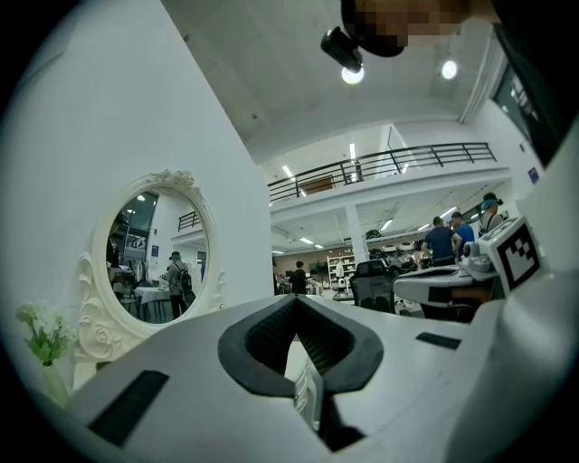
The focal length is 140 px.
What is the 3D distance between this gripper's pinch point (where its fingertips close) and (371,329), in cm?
6.8

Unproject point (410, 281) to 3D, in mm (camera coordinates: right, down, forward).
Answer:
(142, 61, 128)

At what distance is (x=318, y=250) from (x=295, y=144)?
14.177ft

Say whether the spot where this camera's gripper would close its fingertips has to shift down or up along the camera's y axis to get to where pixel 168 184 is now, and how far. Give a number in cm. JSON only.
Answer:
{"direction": "up", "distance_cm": 24.9}

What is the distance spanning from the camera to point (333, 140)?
4.024 m

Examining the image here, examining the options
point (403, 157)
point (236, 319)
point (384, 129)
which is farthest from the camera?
point (384, 129)

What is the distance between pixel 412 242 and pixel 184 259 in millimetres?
3520

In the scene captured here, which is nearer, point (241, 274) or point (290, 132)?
point (241, 274)

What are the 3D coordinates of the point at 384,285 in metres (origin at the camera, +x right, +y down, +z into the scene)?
(1.018, 0.598, 1.264)

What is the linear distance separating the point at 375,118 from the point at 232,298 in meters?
5.261

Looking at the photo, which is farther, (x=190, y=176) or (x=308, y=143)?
(x=308, y=143)

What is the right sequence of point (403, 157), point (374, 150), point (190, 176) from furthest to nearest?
point (374, 150) → point (403, 157) → point (190, 176)

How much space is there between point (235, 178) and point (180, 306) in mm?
840

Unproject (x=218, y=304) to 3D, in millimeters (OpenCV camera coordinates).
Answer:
(-360, 366, 583)

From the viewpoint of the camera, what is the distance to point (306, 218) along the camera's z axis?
3393mm

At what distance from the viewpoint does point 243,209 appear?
0.954 meters

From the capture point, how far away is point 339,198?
9.438 ft

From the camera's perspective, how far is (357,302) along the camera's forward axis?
134.6cm

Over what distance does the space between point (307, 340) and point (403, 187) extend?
11.269ft

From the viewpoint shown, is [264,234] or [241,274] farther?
[264,234]

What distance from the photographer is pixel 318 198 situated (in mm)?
3011

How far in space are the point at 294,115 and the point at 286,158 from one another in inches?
60.10

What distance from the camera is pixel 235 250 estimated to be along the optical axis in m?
0.795

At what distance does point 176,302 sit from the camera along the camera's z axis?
0.430m

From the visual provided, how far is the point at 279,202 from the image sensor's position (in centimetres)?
343.8

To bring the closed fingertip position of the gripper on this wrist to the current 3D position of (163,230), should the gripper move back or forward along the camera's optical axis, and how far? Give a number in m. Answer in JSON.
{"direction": "forward", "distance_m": 0.334}

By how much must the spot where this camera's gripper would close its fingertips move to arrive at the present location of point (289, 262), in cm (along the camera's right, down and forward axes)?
(-10.8, 134.9, 573.3)
